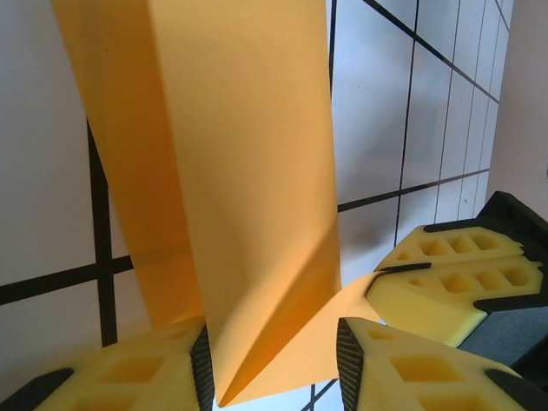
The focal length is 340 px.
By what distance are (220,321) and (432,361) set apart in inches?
2.48

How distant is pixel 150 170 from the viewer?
0.089 metres

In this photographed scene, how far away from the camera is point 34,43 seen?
6.6 centimetres

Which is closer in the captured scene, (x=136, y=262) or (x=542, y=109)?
(x=136, y=262)

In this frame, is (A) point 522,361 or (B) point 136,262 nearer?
(B) point 136,262

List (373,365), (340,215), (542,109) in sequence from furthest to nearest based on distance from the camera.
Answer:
(542,109) → (340,215) → (373,365)

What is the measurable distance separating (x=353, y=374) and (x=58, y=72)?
91 millimetres

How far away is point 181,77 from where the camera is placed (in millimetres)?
89

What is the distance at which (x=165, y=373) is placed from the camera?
0.203 feet

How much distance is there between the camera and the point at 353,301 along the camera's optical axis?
146 millimetres

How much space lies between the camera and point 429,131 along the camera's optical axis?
0.268 metres

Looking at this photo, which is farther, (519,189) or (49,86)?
(519,189)

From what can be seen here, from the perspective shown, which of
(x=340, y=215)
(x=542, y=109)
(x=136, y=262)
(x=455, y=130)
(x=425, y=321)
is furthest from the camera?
(x=542, y=109)

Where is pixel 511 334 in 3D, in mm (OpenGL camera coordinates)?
(88, -48, -127)

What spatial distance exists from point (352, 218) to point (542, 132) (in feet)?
1.749

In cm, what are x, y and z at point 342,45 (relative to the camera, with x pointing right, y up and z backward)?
(3.0, 7.1, -15.2)

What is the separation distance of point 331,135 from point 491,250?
84 mm

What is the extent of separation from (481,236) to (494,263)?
18 millimetres

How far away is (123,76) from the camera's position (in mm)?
80

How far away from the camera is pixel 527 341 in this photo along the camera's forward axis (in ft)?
0.428

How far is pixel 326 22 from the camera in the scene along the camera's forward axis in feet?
0.454

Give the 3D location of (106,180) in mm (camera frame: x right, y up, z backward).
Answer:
(-39, 6, -80)
